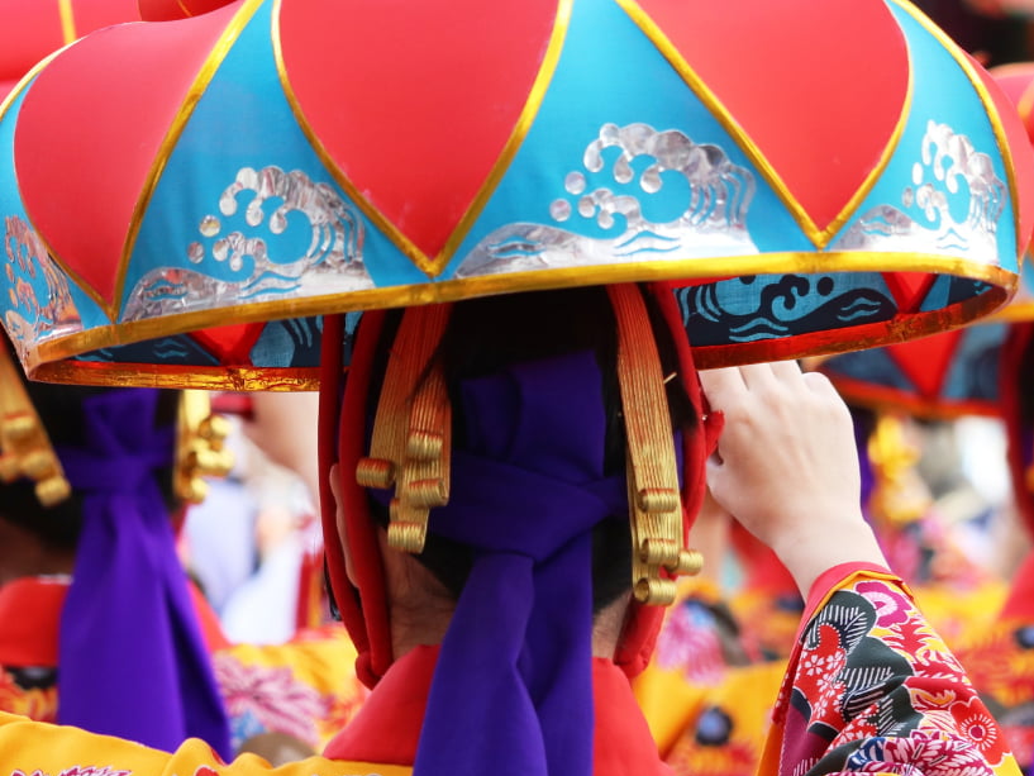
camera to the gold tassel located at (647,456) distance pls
Around 1.396 metres.

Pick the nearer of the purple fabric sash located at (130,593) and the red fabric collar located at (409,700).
The red fabric collar.

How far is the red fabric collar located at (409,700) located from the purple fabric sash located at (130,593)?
Around 0.640 metres.

